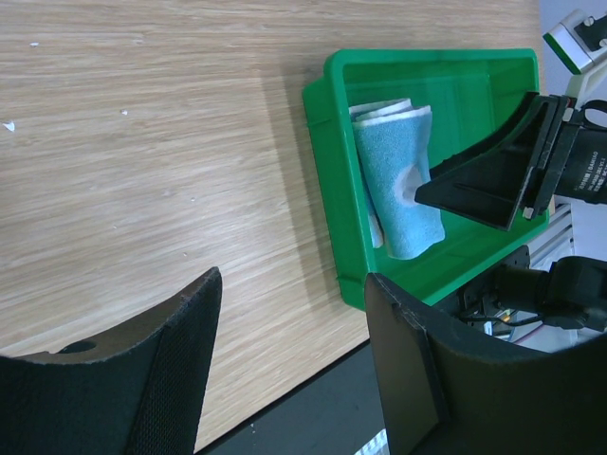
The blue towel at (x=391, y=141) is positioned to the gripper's right.
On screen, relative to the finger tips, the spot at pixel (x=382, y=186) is higher.
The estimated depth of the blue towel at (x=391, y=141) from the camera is 33 cm.
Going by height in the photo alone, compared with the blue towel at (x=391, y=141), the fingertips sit lower.
